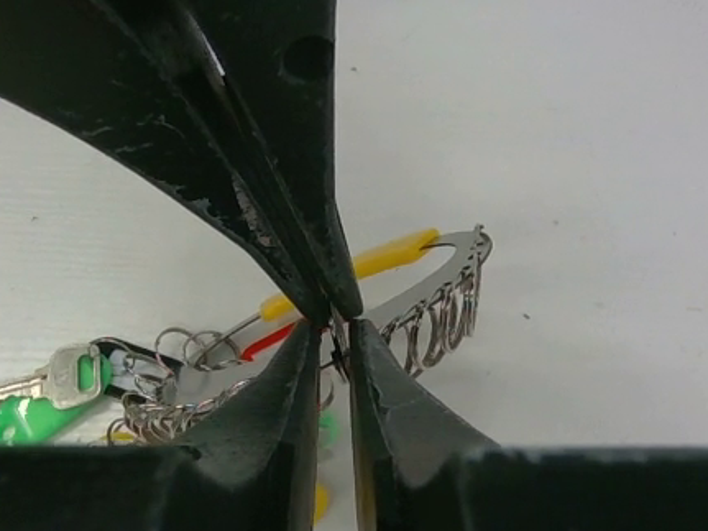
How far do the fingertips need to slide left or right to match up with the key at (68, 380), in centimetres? 10.3 to the left
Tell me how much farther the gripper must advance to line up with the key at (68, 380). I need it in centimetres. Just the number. 3.7
